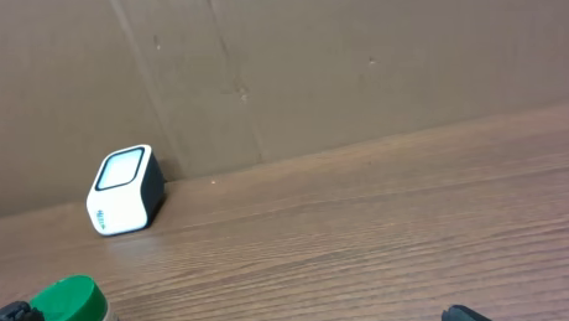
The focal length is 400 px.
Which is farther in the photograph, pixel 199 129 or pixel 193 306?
pixel 199 129

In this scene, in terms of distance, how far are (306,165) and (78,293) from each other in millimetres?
369

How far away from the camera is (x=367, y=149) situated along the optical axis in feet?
1.956

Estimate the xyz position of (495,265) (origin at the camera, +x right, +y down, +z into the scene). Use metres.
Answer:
(0.169, 0.085, 0.335)

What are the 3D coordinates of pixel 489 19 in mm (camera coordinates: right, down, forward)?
(255, -176, 533)

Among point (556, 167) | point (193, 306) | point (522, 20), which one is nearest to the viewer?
point (193, 306)

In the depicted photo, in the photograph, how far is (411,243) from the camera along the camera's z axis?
386 millimetres

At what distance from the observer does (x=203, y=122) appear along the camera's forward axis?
0.645 metres

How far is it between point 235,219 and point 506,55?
0.410 meters

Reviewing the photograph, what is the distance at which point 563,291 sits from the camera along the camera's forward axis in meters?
0.298

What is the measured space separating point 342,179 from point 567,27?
0.329m

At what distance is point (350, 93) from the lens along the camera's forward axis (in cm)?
59.6

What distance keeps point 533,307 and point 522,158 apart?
0.223m

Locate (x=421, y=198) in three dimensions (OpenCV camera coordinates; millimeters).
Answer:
(147, 42, 447)

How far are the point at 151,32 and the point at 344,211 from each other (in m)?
0.383

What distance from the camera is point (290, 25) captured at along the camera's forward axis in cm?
56.2

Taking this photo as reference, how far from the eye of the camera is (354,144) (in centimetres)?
62.3

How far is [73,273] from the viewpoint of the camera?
1.643 ft

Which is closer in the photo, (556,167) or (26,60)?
(556,167)

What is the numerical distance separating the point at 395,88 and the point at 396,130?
0.209 ft

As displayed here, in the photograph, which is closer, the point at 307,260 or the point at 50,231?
the point at 307,260

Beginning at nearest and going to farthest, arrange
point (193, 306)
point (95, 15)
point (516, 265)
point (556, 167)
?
1. point (516, 265)
2. point (193, 306)
3. point (556, 167)
4. point (95, 15)

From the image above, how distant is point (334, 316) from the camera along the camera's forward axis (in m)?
0.329
